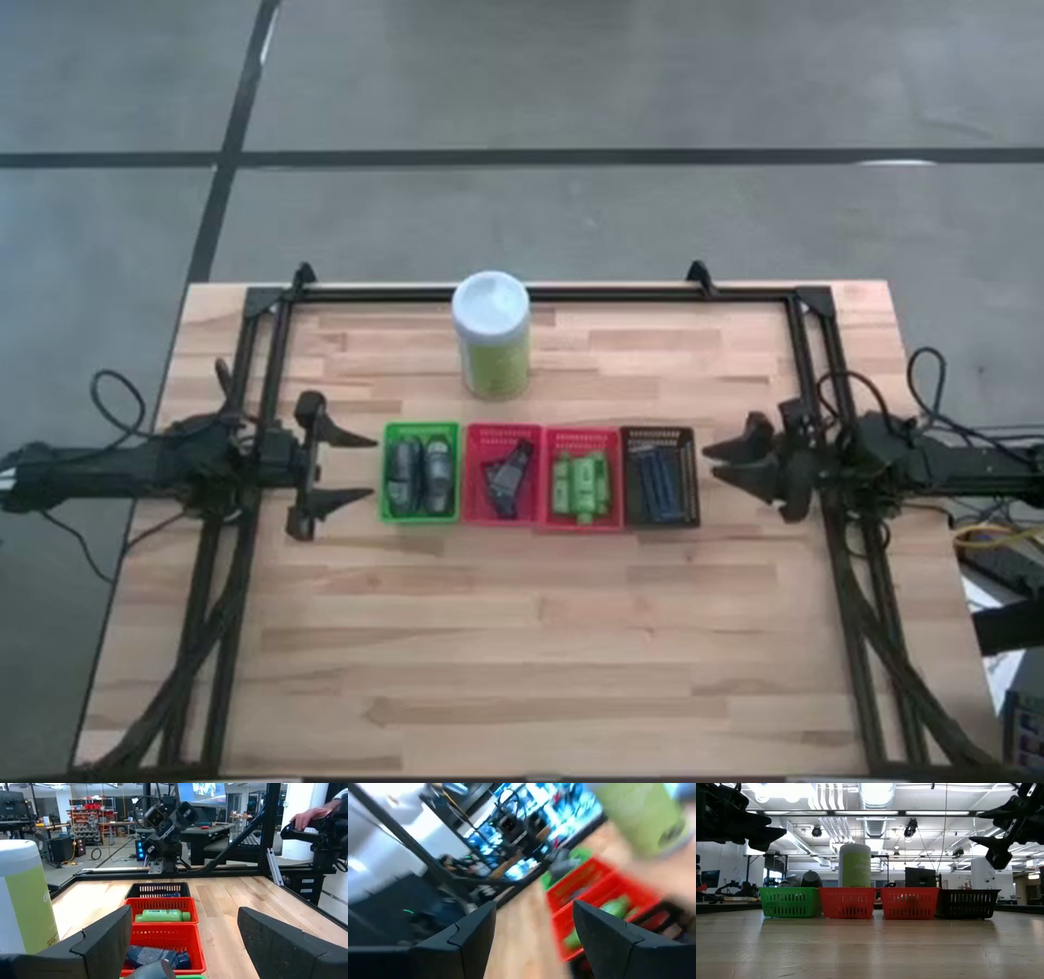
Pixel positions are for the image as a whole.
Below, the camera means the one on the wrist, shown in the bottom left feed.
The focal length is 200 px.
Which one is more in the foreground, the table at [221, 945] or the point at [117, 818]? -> the table at [221, 945]
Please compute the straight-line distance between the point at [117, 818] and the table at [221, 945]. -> 3.96 m
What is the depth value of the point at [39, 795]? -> 3.50 m
